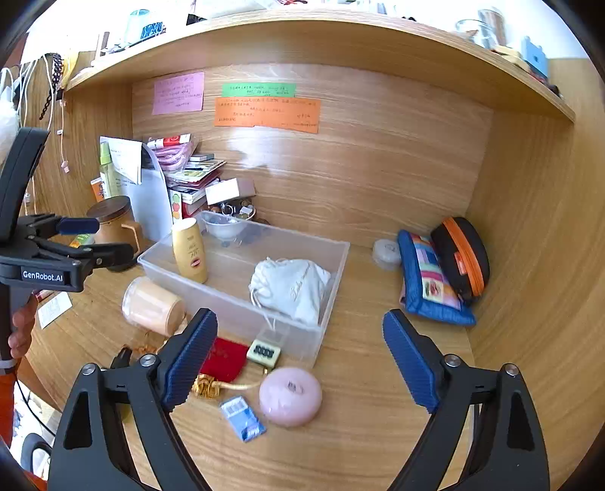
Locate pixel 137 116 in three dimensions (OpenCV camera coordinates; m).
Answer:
(-0.394, -0.328, 0.397)

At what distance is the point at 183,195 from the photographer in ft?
1.225

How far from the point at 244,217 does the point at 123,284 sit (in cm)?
24.9

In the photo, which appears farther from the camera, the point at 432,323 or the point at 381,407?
the point at 432,323

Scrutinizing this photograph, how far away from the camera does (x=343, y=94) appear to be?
320mm

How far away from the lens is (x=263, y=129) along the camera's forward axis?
1.262 ft

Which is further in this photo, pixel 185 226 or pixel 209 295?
pixel 185 226

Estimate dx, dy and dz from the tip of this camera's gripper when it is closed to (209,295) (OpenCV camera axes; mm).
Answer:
(-97, 12, 105)

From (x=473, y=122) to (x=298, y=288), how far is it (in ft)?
1.349

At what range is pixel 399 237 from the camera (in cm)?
41.5

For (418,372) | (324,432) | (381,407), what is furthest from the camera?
(381,407)

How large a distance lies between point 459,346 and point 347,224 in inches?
11.99

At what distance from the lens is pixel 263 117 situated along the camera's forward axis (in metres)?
0.371

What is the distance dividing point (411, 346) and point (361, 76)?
39.4 cm

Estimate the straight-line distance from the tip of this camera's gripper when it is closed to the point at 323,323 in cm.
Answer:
8.7

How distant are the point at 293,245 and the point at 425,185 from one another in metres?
0.264

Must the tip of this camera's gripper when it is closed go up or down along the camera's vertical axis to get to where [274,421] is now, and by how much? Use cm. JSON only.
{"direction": "down", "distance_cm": 12.3}

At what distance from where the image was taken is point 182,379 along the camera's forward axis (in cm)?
6.6

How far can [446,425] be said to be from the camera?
39mm

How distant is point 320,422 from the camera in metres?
0.190

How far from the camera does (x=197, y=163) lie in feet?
1.270

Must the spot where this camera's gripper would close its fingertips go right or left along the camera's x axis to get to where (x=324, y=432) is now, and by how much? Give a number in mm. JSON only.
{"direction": "right", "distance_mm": 24}

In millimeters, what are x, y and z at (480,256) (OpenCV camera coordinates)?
(256, 8, 255)

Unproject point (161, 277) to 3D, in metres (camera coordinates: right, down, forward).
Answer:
(-0.171, 0.033, 0.254)

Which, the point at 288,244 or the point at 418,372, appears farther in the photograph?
the point at 288,244

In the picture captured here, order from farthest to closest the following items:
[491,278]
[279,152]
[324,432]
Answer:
1. [279,152]
2. [491,278]
3. [324,432]

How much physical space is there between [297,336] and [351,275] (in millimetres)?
198
